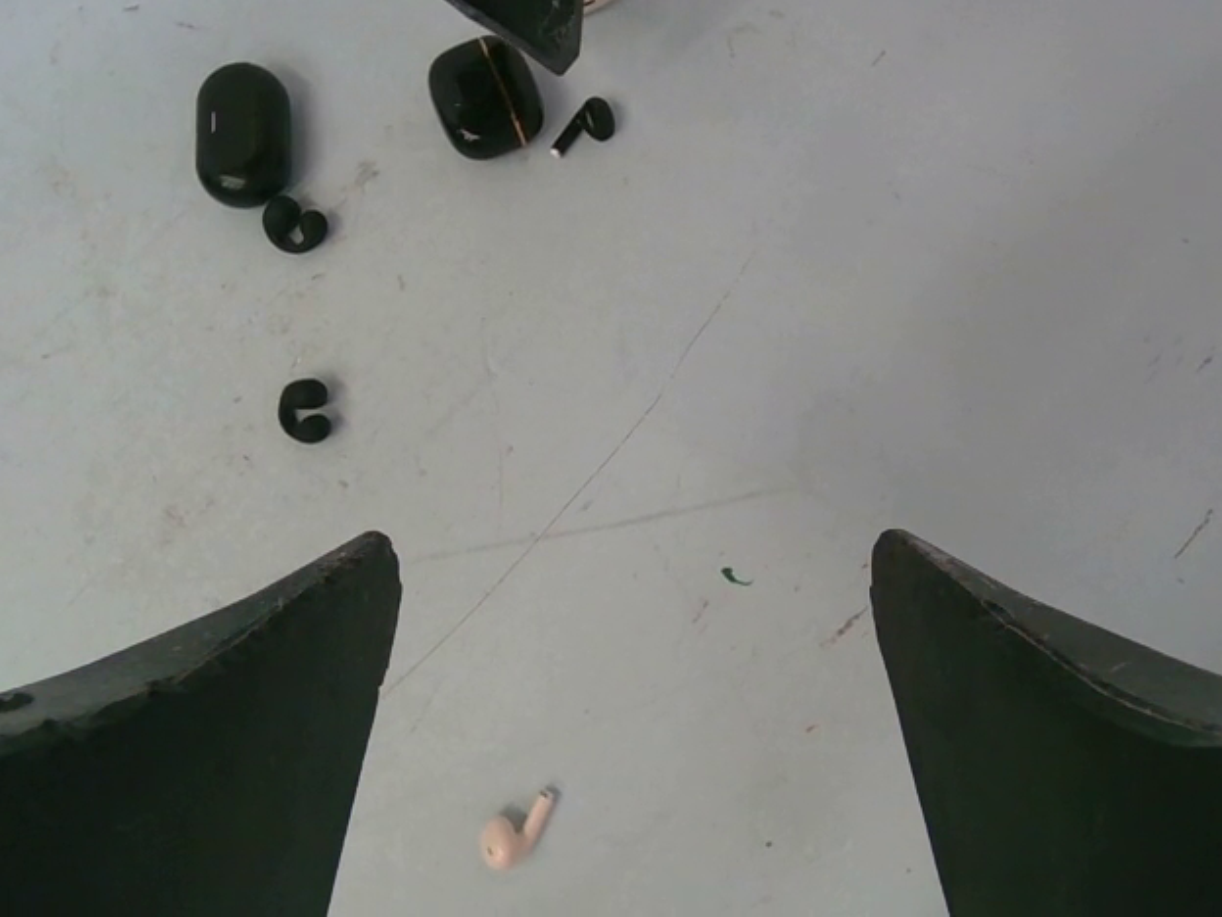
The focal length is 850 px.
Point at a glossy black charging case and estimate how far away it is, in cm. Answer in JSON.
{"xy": [243, 108], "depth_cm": 36.1}
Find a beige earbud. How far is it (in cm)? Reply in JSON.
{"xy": [508, 843], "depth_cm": 30.2}
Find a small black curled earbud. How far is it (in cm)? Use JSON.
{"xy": [288, 220], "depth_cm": 36.2}
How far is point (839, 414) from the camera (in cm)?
34.2
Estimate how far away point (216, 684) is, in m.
0.086
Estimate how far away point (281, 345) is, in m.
0.359
